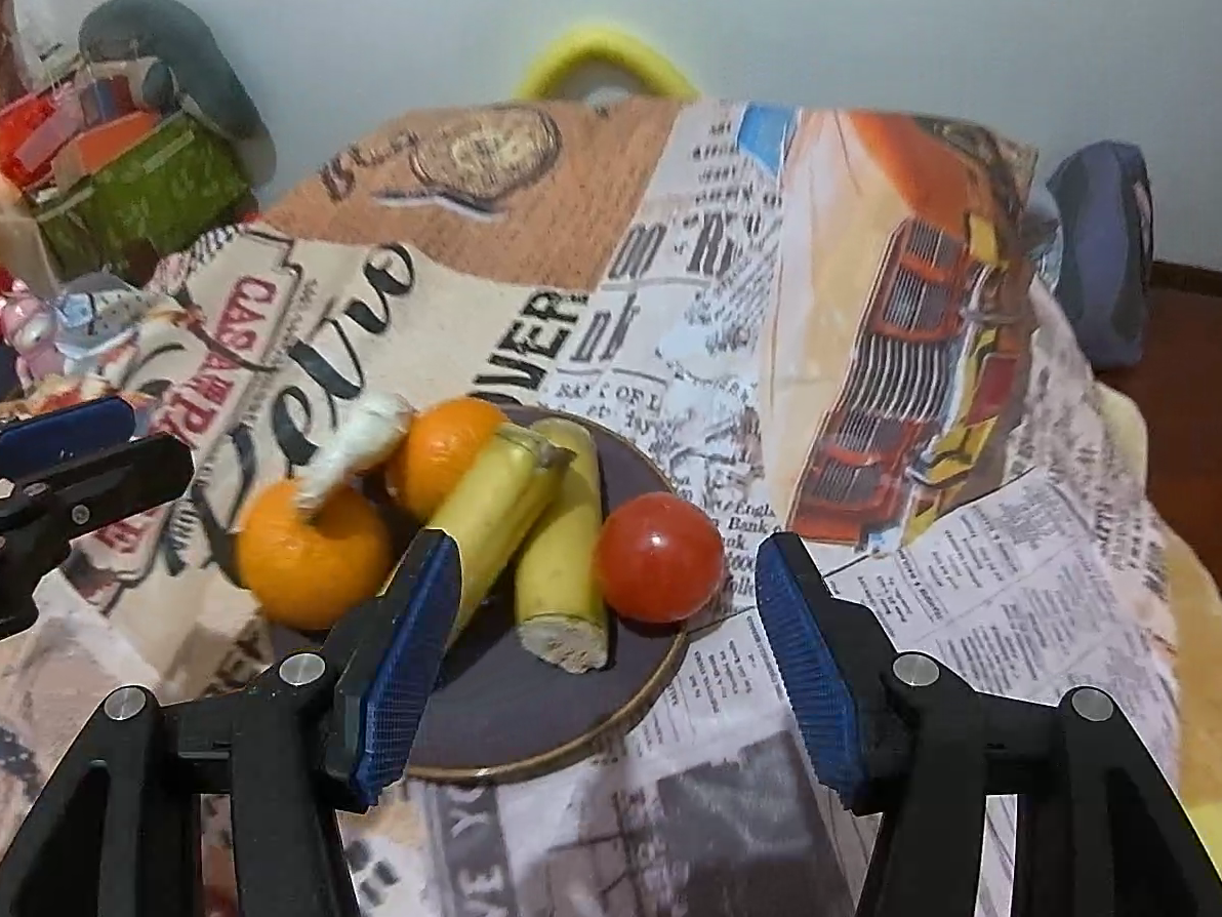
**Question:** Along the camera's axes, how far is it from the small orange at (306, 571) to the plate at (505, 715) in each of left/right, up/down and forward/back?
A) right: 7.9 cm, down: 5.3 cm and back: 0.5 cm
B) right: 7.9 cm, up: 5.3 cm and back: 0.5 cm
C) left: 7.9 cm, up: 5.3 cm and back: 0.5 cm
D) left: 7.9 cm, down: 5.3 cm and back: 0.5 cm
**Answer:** A)

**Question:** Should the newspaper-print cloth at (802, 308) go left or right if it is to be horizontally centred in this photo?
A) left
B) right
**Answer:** A)

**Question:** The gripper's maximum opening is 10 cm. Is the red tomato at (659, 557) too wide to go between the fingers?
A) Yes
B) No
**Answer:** B)

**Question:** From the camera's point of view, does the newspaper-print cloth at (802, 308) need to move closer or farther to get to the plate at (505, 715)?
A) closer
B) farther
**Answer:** A)

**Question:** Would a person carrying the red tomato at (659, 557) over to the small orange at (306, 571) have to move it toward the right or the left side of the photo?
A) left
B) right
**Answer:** A)

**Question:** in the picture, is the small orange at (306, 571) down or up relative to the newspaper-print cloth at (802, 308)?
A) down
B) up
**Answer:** A)

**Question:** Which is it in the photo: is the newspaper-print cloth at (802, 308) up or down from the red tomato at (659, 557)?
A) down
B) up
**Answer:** B)

